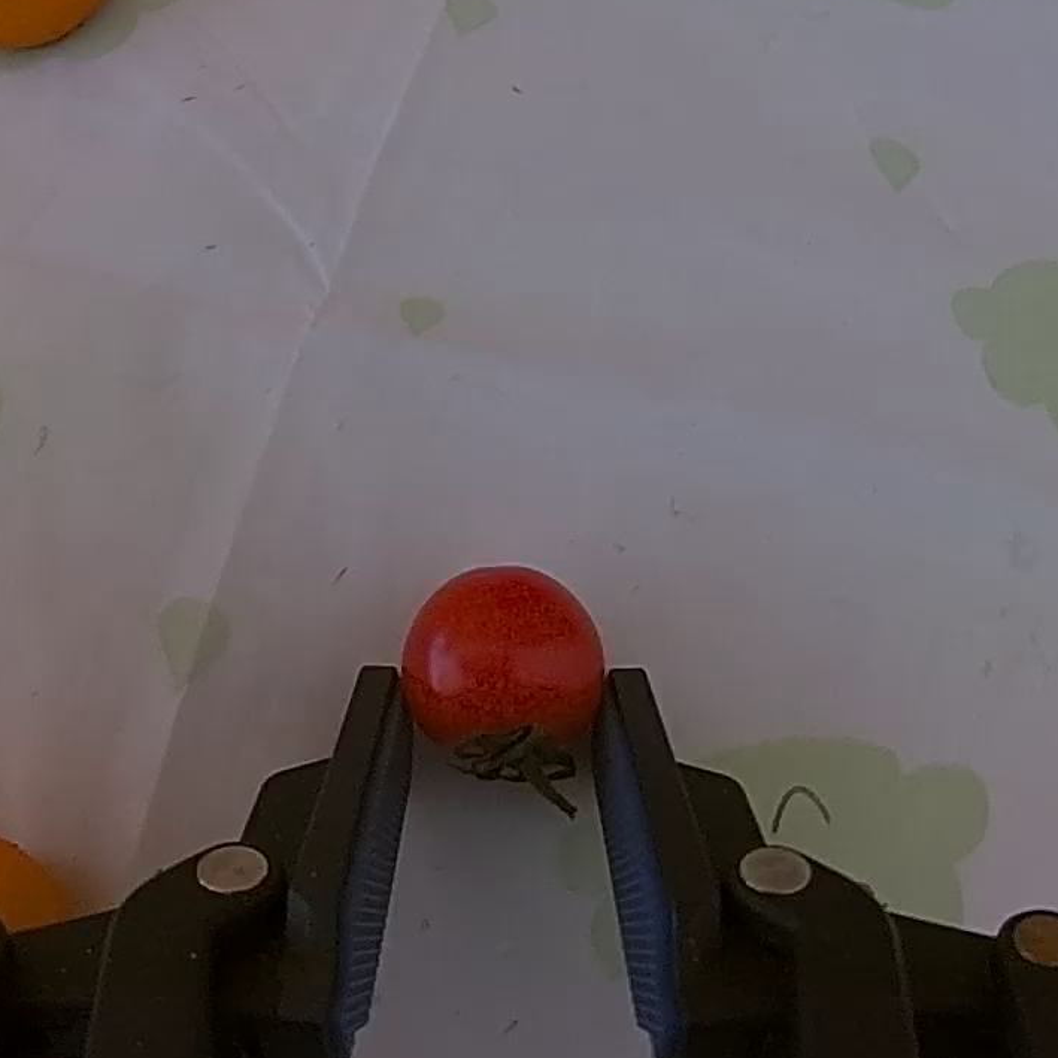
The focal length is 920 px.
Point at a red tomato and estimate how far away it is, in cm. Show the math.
Position in the image: (505, 646)
Edges: (477, 777), (525, 569)
Span in pixels = √((525 - 477)² + (777 - 569)²) = 213 px
Physical span ≈ 2.7 cm
Distance = focal length · physical span / span in pixels = 920 · 2.7 / 213 = 11.7 cm
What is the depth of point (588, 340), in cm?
14.8
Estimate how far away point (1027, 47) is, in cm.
19.0
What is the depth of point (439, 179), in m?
0.157
